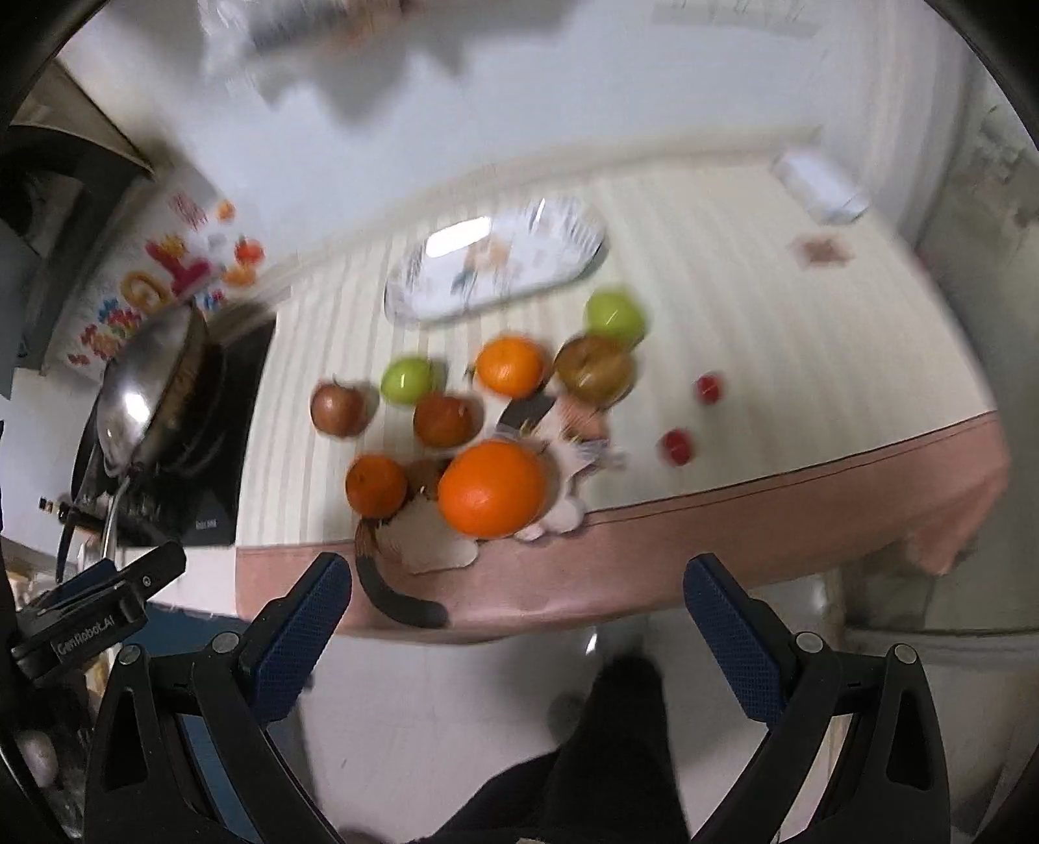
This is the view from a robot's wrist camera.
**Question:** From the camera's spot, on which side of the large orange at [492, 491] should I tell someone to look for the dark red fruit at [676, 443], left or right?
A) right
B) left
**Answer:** A) right

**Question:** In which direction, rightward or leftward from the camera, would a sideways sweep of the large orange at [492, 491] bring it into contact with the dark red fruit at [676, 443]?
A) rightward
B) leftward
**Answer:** A) rightward

